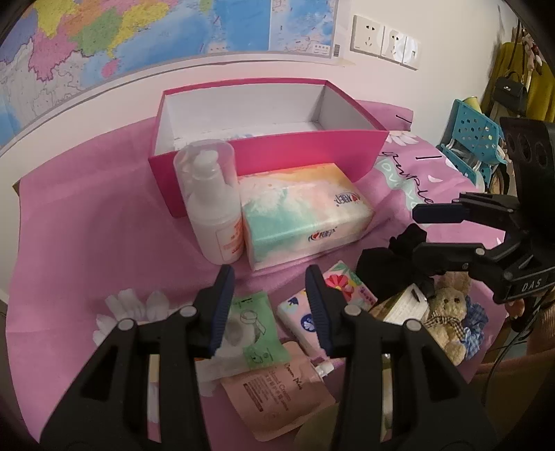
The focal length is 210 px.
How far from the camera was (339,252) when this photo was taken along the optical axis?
219mm

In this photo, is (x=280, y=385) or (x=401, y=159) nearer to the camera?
(x=280, y=385)

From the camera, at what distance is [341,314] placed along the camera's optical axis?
0.074m

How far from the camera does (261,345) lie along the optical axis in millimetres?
143

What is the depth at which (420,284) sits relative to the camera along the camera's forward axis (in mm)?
154

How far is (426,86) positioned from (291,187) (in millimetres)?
623

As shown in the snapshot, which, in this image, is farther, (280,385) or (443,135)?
(443,135)

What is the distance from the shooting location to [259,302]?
0.174 metres

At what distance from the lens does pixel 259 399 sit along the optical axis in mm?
113

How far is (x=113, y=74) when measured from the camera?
0.217 m

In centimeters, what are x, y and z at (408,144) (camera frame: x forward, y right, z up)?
(40.3, 32.4, 17.1)

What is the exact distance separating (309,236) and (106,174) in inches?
14.16

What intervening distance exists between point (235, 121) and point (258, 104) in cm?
5.0

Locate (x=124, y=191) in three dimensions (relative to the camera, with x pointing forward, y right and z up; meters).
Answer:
(0.267, -0.218, 0.039)

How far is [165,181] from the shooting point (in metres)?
0.190

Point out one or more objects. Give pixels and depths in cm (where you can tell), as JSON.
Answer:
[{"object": "floral tissue packet", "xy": [347, 284], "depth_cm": 16.8}, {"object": "pink open box", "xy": [305, 153], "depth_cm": 21.9}, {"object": "beige teddy bear", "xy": [447, 312]}, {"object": "white pump bottle", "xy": [215, 205], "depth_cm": 15.0}, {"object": "pink pouch", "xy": [278, 385], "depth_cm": 12.4}, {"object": "pastel tissue pack", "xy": [305, 215], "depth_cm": 17.8}]

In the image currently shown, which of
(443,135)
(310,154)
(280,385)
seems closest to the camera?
(280,385)

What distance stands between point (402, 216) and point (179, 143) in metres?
0.343
